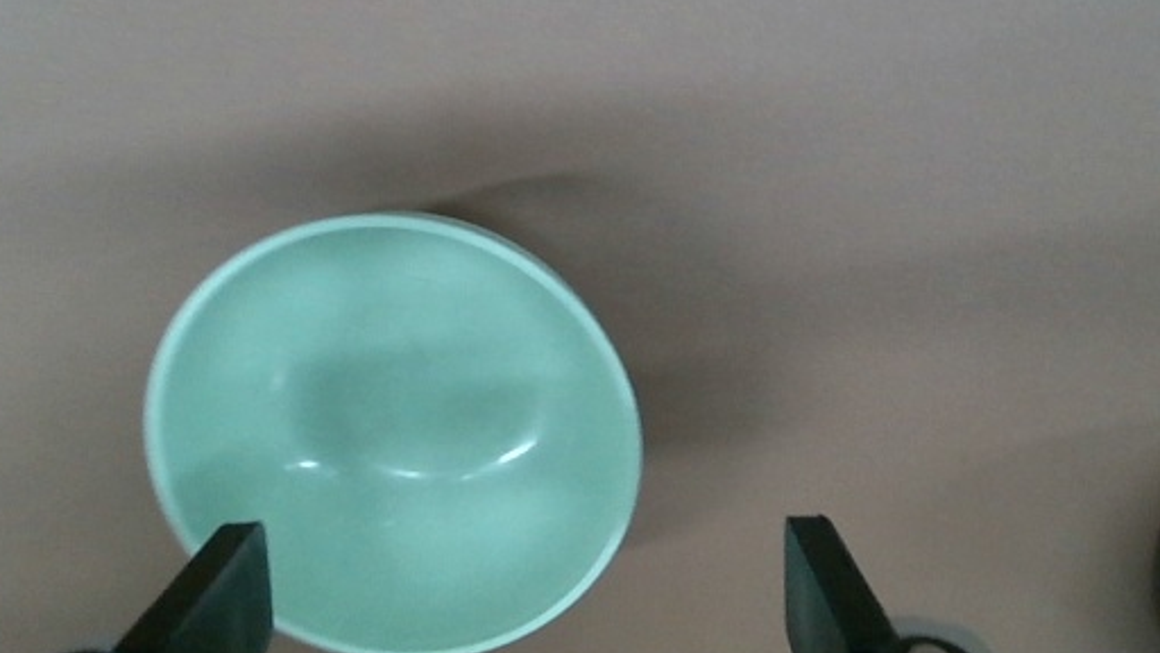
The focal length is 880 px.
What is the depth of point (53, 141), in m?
0.272
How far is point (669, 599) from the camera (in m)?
0.313
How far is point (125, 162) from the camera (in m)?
0.273
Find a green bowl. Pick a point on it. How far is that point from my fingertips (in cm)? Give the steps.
Where the fingertips would meet: at (530, 531), depth ≈ 16.4 cm
Green bowl: at (384, 384), depth ≈ 28.7 cm
Forward = object depth − fingertip depth = 28.7 − 16.4 = 12.3 cm
Right of the fingertips ≈ -5.6 cm
Down from the fingertips ≈ -0.3 cm
Straight-line distance = √(forward² + right² + down²) = √(12.3² + (-5.6)² + (-0.3)²) = 13.5 cm
